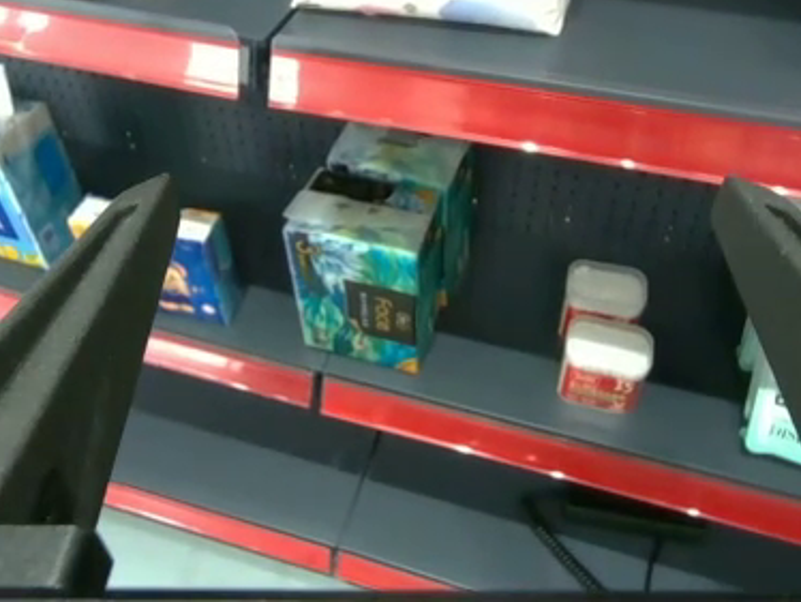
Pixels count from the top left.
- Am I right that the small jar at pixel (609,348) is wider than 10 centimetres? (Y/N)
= N
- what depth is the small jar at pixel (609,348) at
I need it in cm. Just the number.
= 67.5
